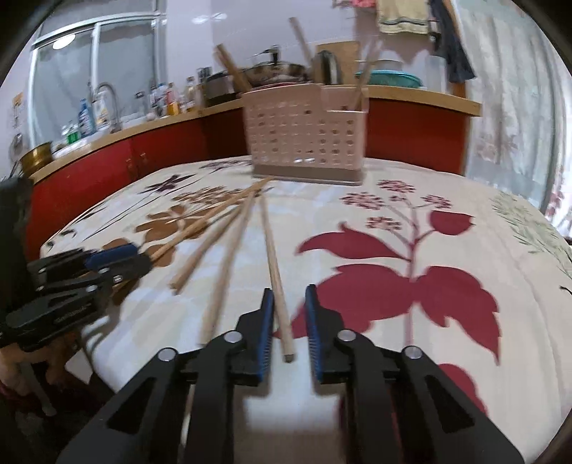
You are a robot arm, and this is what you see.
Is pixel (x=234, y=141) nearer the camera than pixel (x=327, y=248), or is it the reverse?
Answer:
pixel (x=327, y=248)
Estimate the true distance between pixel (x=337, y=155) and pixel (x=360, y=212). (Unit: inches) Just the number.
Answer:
4.1
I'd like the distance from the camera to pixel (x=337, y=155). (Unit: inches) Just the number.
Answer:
10.9
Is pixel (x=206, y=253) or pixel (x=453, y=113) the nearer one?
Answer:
pixel (x=206, y=253)
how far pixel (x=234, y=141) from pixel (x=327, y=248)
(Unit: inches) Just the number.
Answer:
33.7
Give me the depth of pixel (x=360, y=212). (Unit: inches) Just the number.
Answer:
8.7
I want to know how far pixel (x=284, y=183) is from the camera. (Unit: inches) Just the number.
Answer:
12.3
